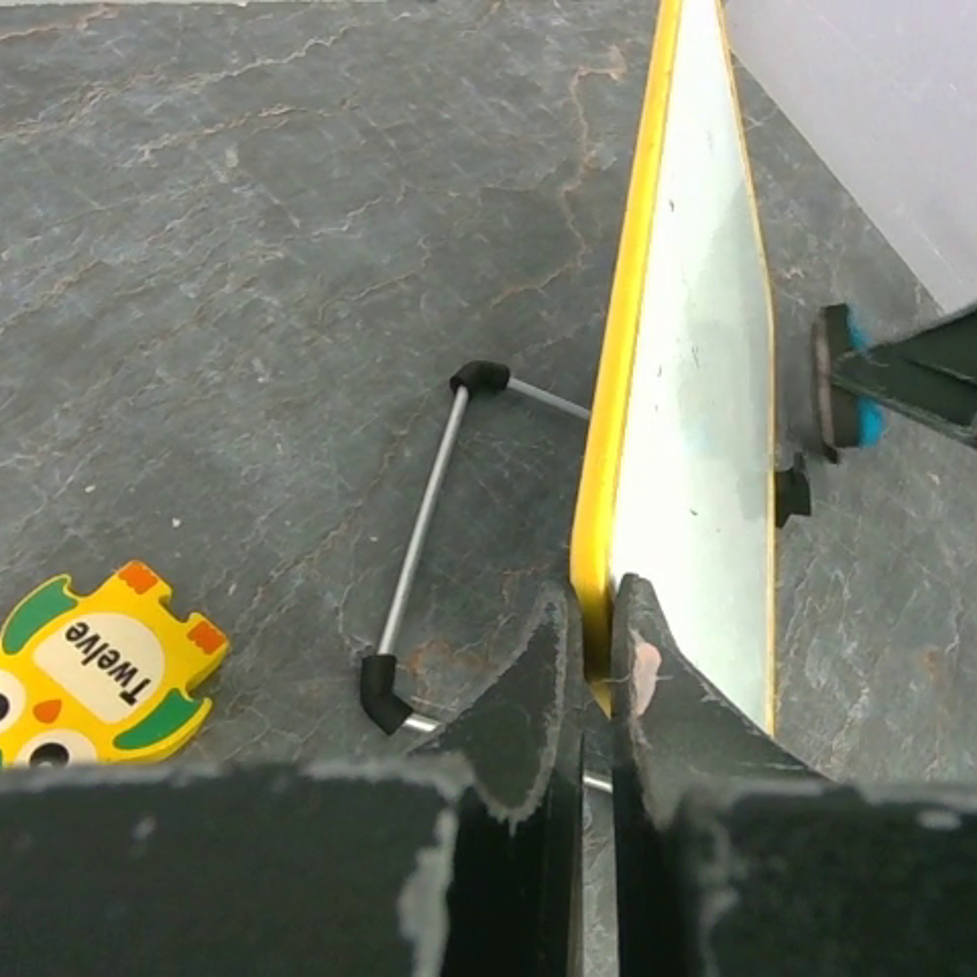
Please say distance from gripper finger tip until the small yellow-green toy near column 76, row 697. Something like 15.7 cm.
